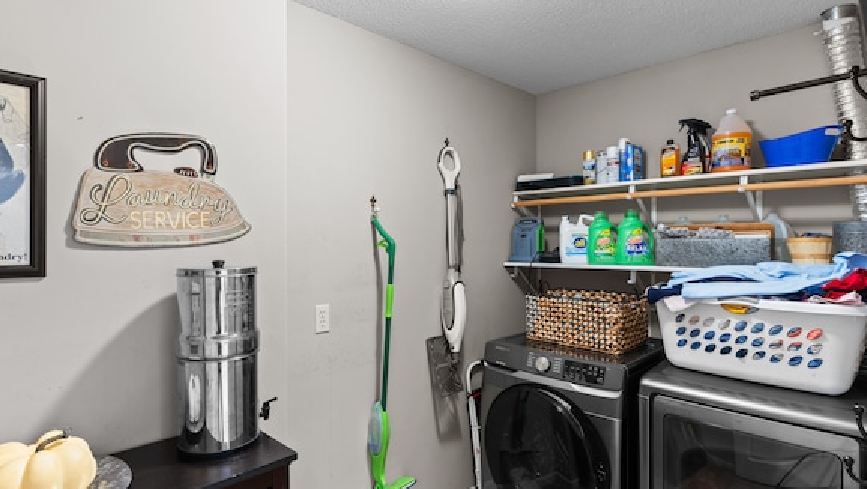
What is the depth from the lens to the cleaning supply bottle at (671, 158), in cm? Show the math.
Edges: (670, 139), (670, 176)
Actual span across the line of sight ≈ 19.0 cm
Span in pixels = 176 - 139 = 37 px
Focal length ≈ 480 px
Distance from the camera = focal length · actual span / span in pixels = 480 · 19.0 / 37 = 246.5 cm
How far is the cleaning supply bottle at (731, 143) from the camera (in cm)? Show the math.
Edges: (732, 108), (731, 171)
Actual span across the line of sight ≈ 28.9 cm
Span in pixels = √((732 - 731)² + (171 - 108)²) = 63 px
Distance from the camera = focal length · actual span / span in pixels = 480 · 28.9 / 63 = 220.2 cm
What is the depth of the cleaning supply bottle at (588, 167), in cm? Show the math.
Edges: (589, 150), (589, 184)
Actual span across the line of sight ≈ 19.5 cm
Span in pixels = 184 - 150 = 34 px
Distance from the camera = focal length · actual span / span in pixels = 480 · 19.5 / 34 = 275.3 cm
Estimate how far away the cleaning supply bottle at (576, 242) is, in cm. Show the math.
Edges: (580, 214), (573, 265)
Actual span across the line of sight ≈ 28.4 cm
Span in pixels = √((580 - 573)² + (265 - 214)²) = 51 px
Distance from the camera = focal length · actual span / span in pixels = 480 · 28.4 / 51 = 267.3 cm
